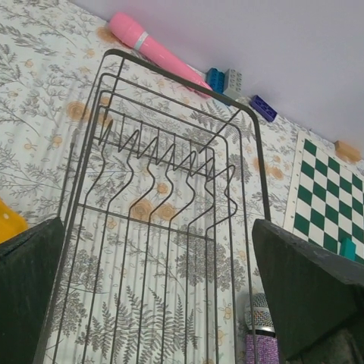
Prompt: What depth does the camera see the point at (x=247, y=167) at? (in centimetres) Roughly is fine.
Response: 63

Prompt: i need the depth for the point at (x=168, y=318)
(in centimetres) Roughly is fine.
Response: 42

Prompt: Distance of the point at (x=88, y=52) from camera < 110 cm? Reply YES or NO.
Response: YES.

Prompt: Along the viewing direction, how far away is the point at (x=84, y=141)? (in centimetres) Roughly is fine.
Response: 45

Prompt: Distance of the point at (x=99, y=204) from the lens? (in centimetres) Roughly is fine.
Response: 44

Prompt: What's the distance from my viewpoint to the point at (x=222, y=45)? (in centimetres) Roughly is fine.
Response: 65

